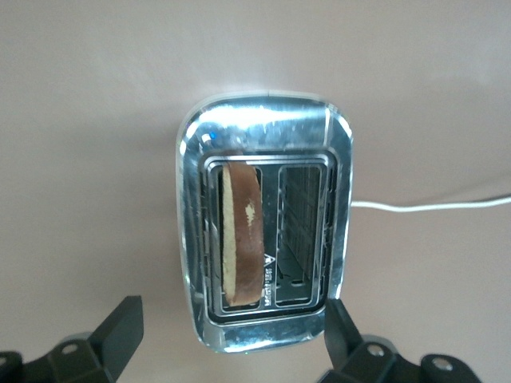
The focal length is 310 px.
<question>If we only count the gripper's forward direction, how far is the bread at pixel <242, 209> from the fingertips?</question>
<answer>The bread at pixel <242, 209> is 0.042 meters ahead.</answer>
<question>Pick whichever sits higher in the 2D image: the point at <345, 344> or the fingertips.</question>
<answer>The fingertips are higher in the 2D image.</answer>
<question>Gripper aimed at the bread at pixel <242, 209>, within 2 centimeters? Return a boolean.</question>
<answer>False</answer>
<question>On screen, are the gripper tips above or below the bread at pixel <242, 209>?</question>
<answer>In the 2D image, the gripper tips are below the bread at pixel <242, 209>.</answer>
